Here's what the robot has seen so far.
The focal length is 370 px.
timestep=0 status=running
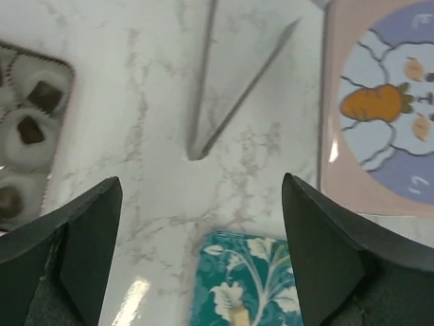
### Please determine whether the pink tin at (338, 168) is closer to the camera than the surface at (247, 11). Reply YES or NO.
YES

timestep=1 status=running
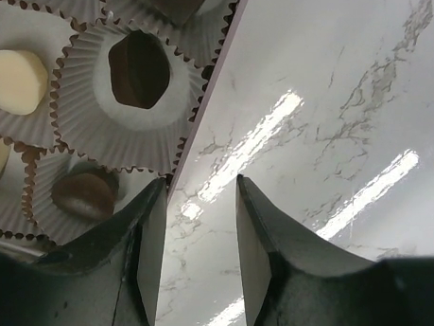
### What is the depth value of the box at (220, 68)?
176 millimeters

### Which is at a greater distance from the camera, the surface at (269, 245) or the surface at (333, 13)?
the surface at (333, 13)

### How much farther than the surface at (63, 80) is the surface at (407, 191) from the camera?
67 millimeters

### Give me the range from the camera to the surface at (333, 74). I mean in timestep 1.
187 millimeters

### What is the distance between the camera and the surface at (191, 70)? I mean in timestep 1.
171 millimeters

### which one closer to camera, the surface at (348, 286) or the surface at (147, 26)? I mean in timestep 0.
the surface at (348, 286)

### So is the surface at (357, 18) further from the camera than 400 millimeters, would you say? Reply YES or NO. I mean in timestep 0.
NO

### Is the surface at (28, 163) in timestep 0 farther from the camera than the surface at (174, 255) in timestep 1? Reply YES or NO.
YES

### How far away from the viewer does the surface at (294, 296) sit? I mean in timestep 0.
520 millimeters

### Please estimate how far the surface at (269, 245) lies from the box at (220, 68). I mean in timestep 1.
112 millimeters

